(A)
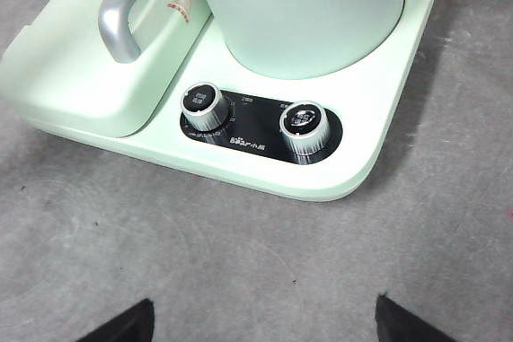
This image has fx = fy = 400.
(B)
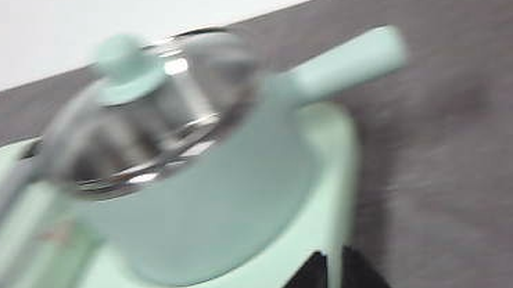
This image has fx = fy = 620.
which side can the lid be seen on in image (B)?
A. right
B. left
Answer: B
